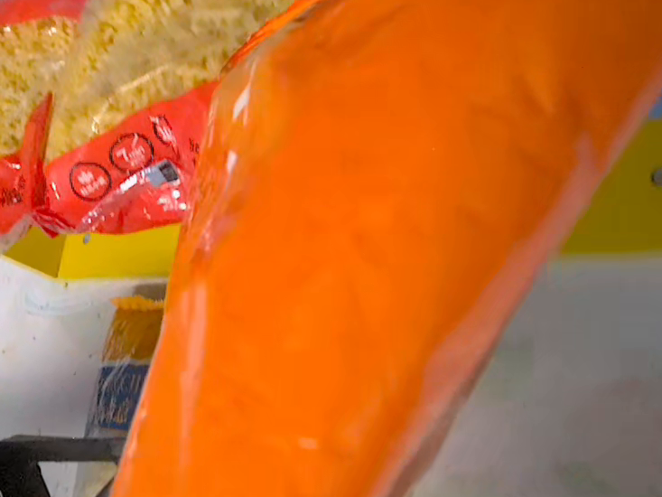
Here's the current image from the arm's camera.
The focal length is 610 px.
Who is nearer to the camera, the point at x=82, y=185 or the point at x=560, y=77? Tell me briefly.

Should be the point at x=560, y=77.

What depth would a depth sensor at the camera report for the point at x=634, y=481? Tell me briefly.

About 0.332m.

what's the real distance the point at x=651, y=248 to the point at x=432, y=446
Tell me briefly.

~0.300m

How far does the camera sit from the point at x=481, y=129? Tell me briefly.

I'd estimate 0.076m.

